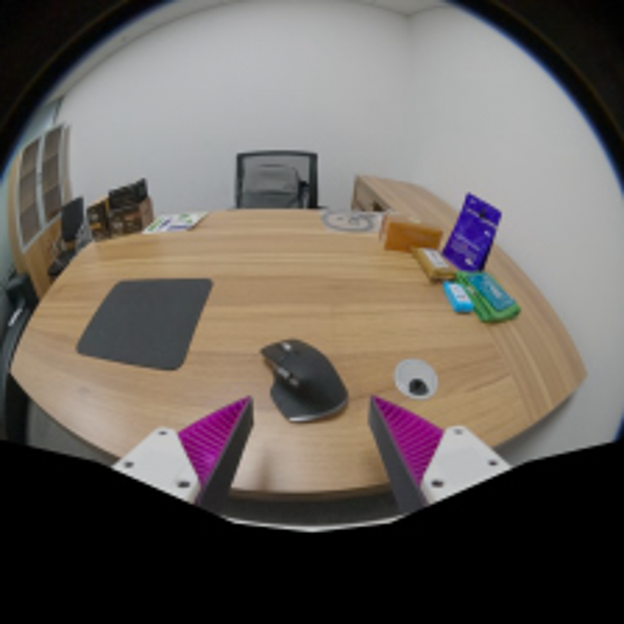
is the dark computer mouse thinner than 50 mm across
No.

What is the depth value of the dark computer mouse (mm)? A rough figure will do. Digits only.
253

